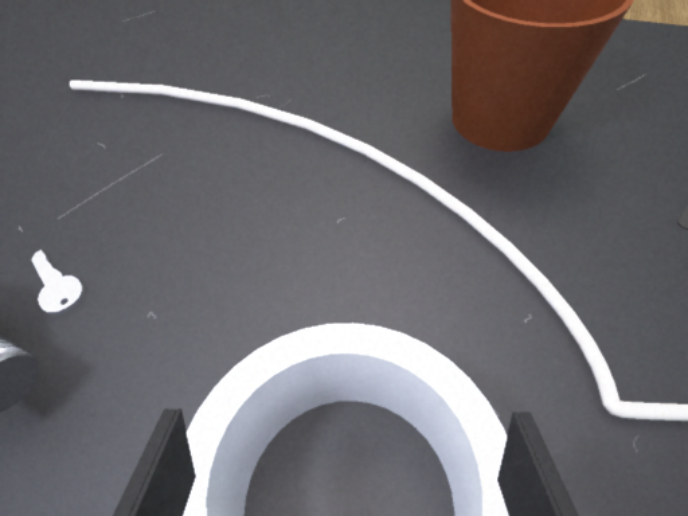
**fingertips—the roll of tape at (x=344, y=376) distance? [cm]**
approx. 5.7 cm

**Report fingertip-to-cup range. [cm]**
approx. 19.3 cm

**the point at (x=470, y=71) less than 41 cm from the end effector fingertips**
yep

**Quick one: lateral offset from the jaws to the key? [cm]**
14.2 cm left

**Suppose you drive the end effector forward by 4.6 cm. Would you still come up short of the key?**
yep

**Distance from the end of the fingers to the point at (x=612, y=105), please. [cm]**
approx. 28.8 cm

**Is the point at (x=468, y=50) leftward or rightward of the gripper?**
right

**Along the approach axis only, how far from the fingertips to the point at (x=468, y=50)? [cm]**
approx. 17.6 cm

